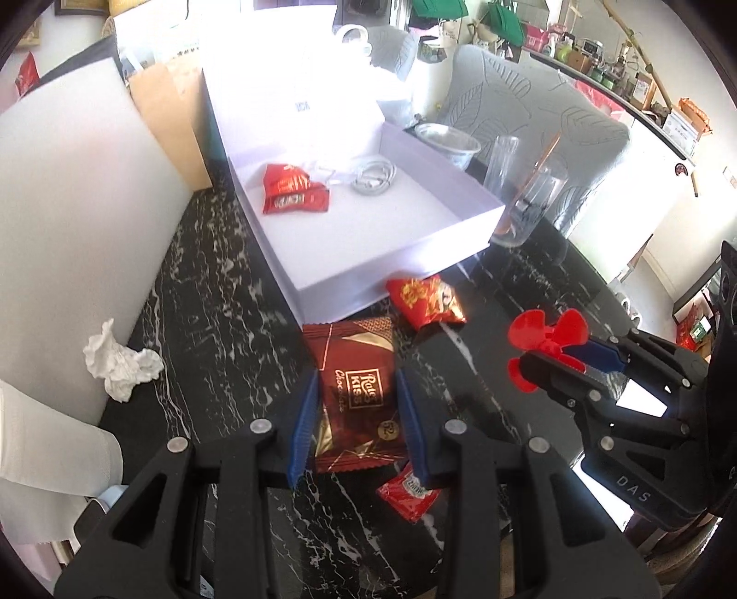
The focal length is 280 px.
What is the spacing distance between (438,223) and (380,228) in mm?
70

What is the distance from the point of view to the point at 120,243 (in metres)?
0.199

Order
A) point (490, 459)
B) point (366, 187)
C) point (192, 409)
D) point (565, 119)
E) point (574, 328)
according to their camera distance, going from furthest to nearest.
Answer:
point (565, 119)
point (366, 187)
point (192, 409)
point (574, 328)
point (490, 459)

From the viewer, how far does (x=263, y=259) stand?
27.0 centimetres

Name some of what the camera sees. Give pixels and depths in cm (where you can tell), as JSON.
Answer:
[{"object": "crumpled tissue", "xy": [120, 364], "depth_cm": 16.7}, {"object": "dark red chocolate packet", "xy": [355, 392], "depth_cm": 11.4}, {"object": "grey chair", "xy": [530, 134], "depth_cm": 42.9}, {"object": "white board", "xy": [69, 221]}, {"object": "open white box", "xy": [396, 277], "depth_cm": 23.6}, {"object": "ketchup sachet", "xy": [408, 491], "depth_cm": 15.6}]

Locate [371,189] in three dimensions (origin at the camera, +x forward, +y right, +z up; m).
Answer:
(0.322, 0.015, 0.128)

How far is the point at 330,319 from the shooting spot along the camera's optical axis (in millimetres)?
230

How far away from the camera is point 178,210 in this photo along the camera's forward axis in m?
0.297

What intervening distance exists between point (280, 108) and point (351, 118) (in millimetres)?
98

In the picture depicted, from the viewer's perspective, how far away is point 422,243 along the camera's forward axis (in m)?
0.217

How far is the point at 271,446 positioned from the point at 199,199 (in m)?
0.364

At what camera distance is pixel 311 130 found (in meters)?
0.314

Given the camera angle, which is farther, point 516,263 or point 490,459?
point 516,263

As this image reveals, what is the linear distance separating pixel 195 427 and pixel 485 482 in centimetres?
20.8

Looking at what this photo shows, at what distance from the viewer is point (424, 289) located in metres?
0.213

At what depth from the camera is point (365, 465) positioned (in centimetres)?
10.6

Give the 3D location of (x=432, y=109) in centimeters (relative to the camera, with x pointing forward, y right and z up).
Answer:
(201.9, 63.9, 162.5)

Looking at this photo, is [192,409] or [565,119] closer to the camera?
[192,409]
